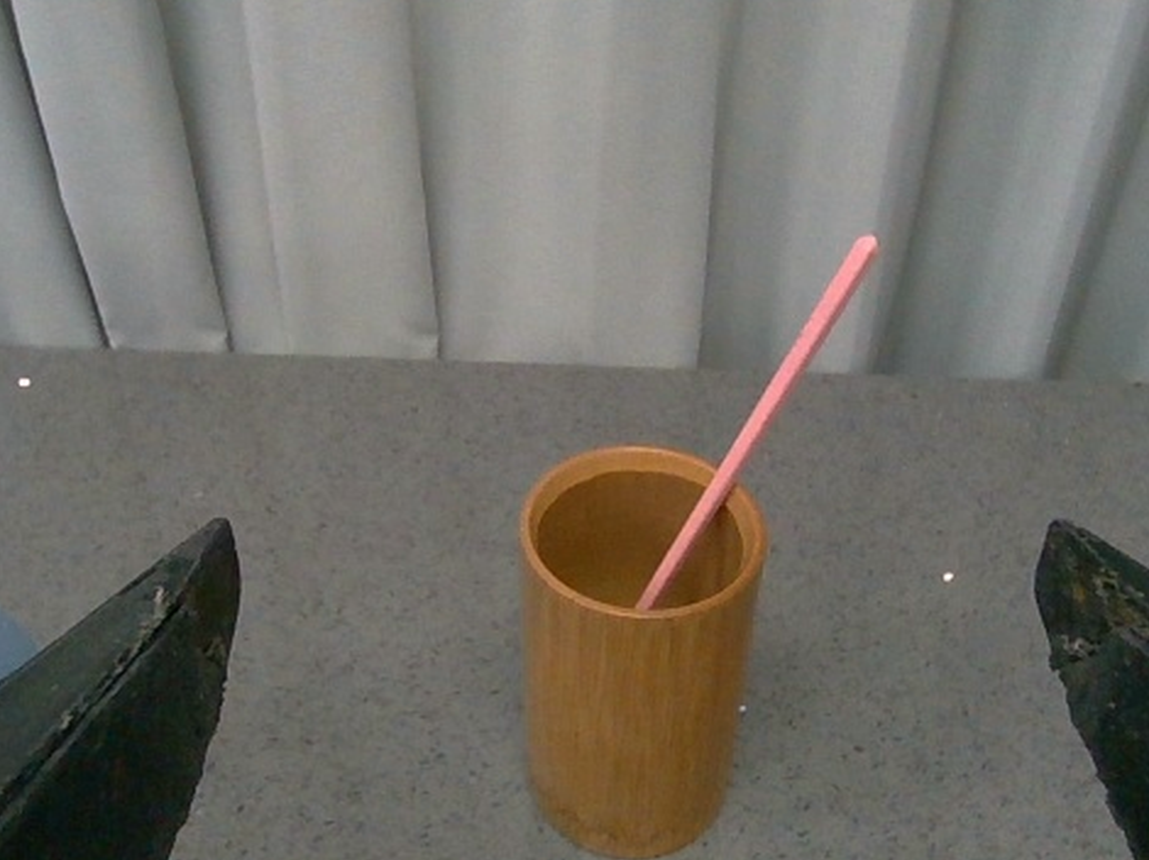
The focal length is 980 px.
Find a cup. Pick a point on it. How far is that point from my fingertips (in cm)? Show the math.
Where the fingertips would meet: pixel (614, 545), depth ~ 10.0 cm
Cup: pixel (631, 692), depth ~ 30.6 cm
Ahead = object depth - fingertip depth = 30.6 - 10.0 = 20.6 cm
Right of the fingertips ~ 2.2 cm
Down from the fingertips ~ 9.3 cm
Distance = sqrt(ahead**2 + right**2 + down**2) = sqrt(20.6**2 + 2.2**2 + 9.3**2) = 22.7 cm
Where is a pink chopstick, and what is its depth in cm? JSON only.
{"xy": [861, 255], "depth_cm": 31.2}
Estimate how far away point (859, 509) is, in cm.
51.6
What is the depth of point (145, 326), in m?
0.642
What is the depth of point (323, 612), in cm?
45.6
